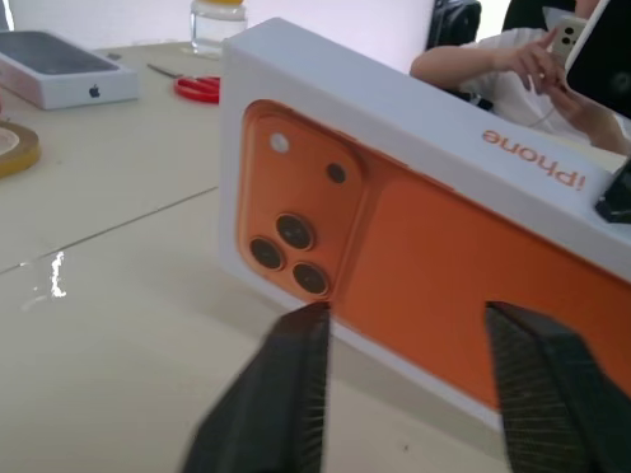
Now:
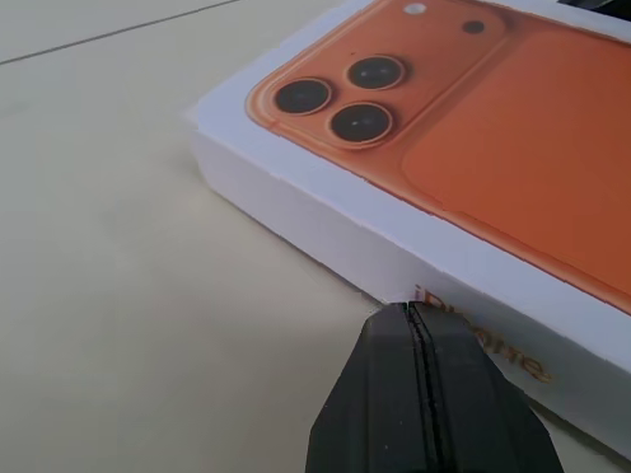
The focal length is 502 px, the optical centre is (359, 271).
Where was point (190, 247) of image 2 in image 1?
[258, 329]
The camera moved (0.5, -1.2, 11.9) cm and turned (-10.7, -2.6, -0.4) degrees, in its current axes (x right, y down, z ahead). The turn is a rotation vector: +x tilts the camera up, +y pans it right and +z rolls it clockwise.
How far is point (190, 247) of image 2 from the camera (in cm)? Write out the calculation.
Match in image 1: (258, 329)
Lens distortion: small
Corrected for the turn = (258, 329) rotated by (10.7, 2.6, 0.4) degrees = (282, 234)
Shift in x = 282 - 190 = 92 px
Pixels from centre = 282 - 359 = -77 px
Depth = (focal length · move right - pixels from centre · move ahead) / shift = (502 · 0.5 - (-77) · 11.9) / 92 = (251 - (-916.3)) / 92 = 1167.3 / 92 = 12.7 cm
